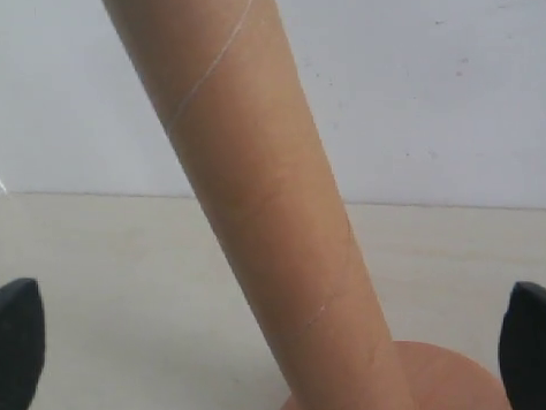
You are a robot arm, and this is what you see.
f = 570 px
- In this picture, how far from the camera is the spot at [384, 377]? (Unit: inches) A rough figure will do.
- I'd say 9 in.
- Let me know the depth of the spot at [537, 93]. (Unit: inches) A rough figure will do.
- Looks like 14 in.
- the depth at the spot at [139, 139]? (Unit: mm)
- Maybe 622 mm.
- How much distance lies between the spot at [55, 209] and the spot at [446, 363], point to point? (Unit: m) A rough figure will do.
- 0.60 m or so.
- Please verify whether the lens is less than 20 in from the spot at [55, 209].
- No
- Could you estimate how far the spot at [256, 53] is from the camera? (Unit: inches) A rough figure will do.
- The spot at [256, 53] sits about 6 in away.
